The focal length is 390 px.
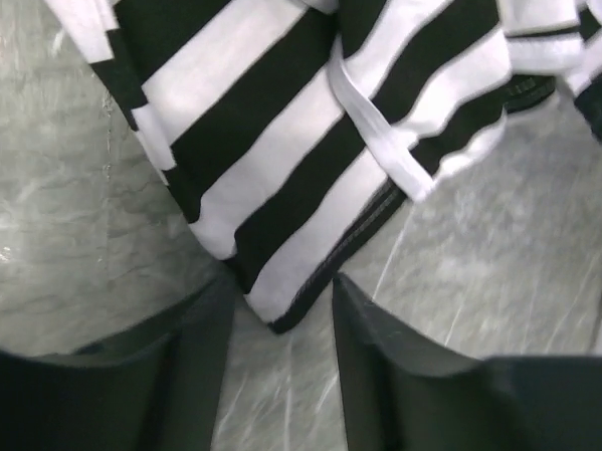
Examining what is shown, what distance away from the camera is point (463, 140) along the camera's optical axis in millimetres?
178

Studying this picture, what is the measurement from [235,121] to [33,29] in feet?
0.202

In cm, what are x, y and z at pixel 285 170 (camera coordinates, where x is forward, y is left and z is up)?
(15.4, 0.6, 2.2)

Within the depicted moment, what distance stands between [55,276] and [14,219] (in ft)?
0.068

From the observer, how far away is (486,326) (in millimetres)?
262

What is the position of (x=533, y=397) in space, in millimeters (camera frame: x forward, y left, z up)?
(31, -19, -14)

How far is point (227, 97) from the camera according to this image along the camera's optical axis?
13.5cm

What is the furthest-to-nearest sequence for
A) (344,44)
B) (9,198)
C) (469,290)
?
(469,290), (344,44), (9,198)

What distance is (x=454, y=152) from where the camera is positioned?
181mm

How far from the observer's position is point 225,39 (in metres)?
0.130

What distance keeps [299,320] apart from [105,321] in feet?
0.256

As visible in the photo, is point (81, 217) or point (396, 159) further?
point (396, 159)

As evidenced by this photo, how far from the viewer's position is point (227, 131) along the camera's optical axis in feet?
0.453

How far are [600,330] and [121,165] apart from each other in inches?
16.67

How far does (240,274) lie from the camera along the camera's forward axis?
0.501 ft

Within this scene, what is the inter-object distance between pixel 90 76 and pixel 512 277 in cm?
26.4

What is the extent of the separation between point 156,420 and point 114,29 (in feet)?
0.334

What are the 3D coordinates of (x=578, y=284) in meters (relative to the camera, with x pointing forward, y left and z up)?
(0.324, -0.230, -0.049)

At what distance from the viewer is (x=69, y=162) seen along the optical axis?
4.55 inches

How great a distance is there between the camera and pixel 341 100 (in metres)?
0.155

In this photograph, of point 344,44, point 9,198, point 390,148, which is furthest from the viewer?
point 390,148

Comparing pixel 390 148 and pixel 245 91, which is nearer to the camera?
pixel 245 91

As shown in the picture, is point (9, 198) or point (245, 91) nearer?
point (9, 198)
